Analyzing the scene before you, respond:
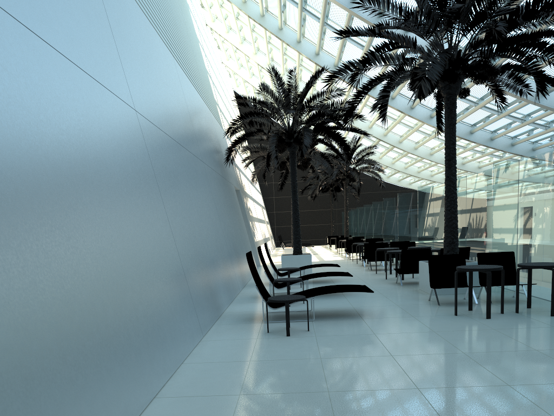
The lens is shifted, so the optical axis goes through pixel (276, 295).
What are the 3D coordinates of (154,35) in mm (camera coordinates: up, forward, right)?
(5194, 9419, -2447)

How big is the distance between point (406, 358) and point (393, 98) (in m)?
18.5

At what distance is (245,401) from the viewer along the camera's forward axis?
4.21 meters

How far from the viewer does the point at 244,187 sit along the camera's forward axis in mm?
22398

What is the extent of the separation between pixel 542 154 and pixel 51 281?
28.3 feet

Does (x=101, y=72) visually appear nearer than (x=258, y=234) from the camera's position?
Yes

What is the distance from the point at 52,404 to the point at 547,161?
8812 millimetres

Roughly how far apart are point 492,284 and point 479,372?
482cm

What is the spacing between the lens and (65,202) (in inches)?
144

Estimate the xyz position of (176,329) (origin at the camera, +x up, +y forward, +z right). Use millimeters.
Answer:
(-397, 5655, -1210)

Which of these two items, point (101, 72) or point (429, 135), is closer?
point (101, 72)

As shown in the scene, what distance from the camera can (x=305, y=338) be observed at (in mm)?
6524

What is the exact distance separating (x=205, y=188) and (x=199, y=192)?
0.90 meters

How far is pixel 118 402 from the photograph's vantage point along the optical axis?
3663mm

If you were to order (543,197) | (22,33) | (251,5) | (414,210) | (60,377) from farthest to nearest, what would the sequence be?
1. (251,5)
2. (414,210)
3. (543,197)
4. (22,33)
5. (60,377)

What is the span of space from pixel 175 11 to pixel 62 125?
12.2 m

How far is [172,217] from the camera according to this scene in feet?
22.7

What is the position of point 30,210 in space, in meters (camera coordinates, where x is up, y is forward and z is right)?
(0.57, 3.13, -1.64)

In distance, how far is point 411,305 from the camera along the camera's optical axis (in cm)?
875

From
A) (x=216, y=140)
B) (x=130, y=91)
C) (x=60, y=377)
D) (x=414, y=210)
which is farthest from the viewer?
(x=414, y=210)

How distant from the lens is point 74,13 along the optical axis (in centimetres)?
503

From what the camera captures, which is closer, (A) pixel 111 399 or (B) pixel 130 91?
(A) pixel 111 399

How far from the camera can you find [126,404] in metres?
3.79
